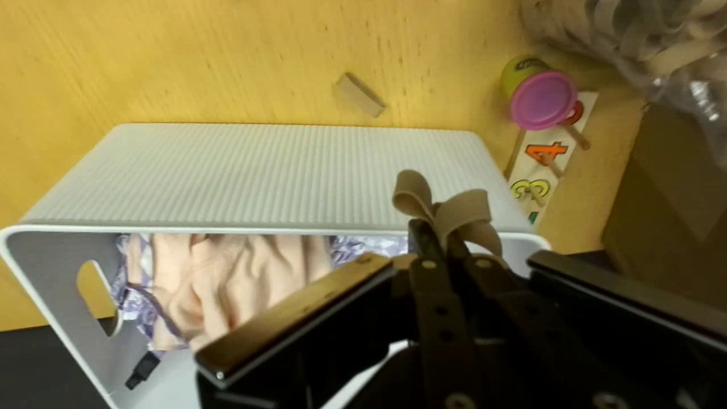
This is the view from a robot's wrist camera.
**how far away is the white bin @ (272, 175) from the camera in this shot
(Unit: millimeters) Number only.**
330

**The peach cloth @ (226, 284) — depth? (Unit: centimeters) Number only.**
32.4

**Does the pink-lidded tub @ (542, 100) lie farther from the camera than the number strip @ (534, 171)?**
no

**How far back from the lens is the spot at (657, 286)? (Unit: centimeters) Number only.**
39.5

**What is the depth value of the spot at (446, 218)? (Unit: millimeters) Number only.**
163

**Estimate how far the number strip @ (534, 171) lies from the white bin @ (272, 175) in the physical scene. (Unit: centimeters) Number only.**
27.0

